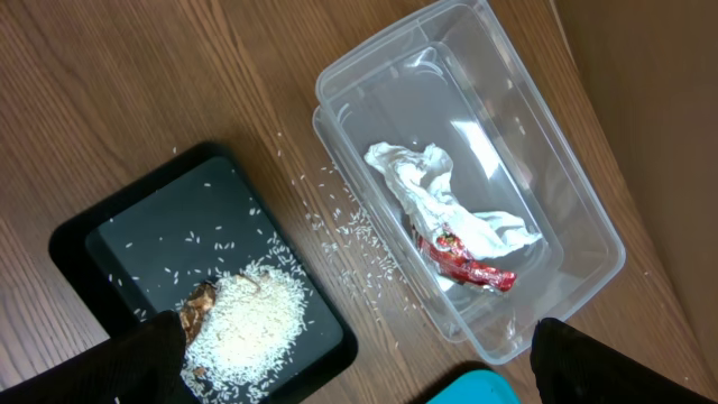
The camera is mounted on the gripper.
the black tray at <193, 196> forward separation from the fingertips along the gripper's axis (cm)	27.6
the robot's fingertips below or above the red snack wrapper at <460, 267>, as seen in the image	below
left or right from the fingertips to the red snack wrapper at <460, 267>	right
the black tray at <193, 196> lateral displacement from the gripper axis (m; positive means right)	-0.176
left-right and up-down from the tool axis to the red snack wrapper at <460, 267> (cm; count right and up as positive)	11.0, -16.8
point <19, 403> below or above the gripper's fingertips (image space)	below
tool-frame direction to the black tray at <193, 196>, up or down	down
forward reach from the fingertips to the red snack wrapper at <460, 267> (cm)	26.0
